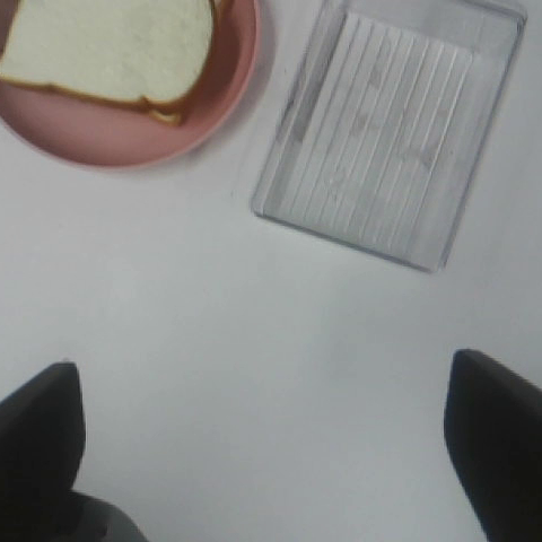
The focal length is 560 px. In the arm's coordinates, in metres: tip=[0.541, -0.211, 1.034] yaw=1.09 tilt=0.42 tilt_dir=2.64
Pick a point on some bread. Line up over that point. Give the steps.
Bread: pixel (136, 53)
Going straight down, the gripper lands at: (243, 315)
Error right in the image ~ -0.073 m
Error up in the image ~ 0.174 m
Image right, in the arm's axes = (cos(yaw), sin(yaw)) = (cos(1.09), sin(1.09)) = (0.462, 0.887)
Image up, in the arm's axes = (-sin(yaw), cos(yaw)) = (-0.887, 0.462)
Move = error right * image right + error up * image up = -0.073 * (0.462, 0.887) + 0.174 * (-0.887, 0.462) = (-0.188, 0.016) m
Goal = tip + move = (0.541, -0.211) + (-0.188, 0.016) = (0.353, -0.195) m
Length of the move = sqrt((-0.188)**2 + 0.016**2) = 0.189 m
Lined up already (within 0.02 m)? 0.189 >= 0.02, so no
